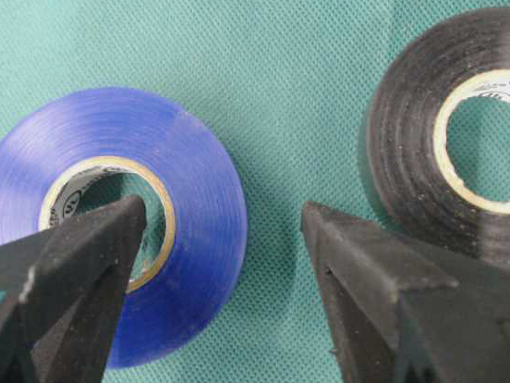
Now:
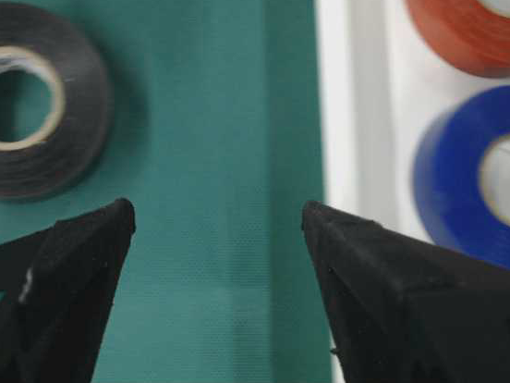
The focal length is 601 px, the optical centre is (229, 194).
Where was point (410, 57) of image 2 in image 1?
out of view
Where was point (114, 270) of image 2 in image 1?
on the gripper
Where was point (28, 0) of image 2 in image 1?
[498, 3]
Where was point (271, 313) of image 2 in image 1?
out of view
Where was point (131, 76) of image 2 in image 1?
out of view
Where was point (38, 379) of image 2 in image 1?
on the gripper
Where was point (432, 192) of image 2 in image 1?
out of view
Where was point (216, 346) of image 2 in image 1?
out of view
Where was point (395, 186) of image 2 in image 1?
out of view
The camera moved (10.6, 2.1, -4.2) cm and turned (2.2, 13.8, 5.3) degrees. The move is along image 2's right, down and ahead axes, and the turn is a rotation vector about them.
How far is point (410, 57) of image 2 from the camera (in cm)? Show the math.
Match in image 1: out of view, so can't triangulate
Estimated depth ~ 24.8 cm
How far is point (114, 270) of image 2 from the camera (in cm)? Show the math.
Match in image 1: it moves with the camera, so can't triangulate
Estimated depth ~ 13.9 cm
